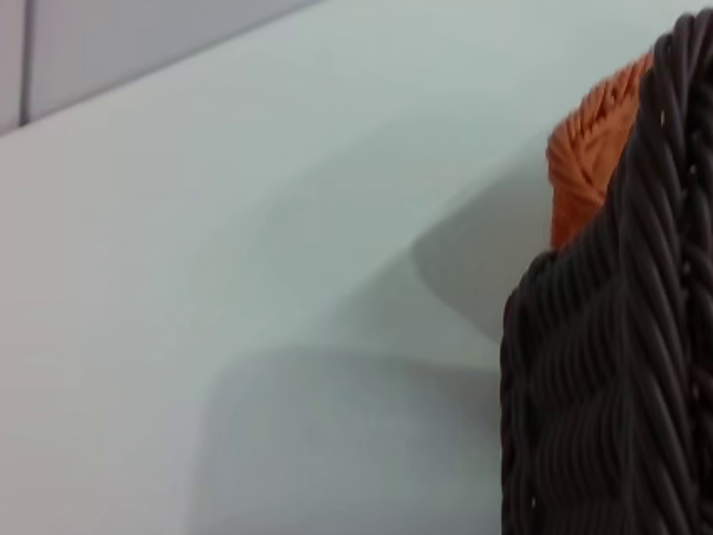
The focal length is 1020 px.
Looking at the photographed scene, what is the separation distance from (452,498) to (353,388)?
62mm

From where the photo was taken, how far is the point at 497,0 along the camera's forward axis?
26.99 inches

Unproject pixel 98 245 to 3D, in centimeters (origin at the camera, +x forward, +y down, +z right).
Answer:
(43.9, -0.9, -10.9)

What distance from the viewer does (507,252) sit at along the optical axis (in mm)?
507

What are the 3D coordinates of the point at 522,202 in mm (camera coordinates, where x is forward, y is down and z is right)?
(541, -35, 88)

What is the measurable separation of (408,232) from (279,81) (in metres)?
0.120

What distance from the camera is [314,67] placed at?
574mm

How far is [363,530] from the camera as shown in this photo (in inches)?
14.83

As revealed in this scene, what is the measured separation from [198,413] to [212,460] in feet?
0.071

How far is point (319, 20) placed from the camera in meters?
0.607

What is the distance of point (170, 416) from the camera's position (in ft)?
1.280

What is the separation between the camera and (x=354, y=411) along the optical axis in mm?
413

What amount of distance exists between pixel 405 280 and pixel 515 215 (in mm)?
89

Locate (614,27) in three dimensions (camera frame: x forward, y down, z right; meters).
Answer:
(0.704, -0.166, 0.178)

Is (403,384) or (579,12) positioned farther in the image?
(579,12)

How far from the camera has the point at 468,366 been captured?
17.56 inches

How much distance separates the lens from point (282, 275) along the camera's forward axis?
1.497 feet

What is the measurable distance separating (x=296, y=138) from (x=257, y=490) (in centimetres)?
21.0

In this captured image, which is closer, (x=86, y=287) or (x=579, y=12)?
(x=86, y=287)
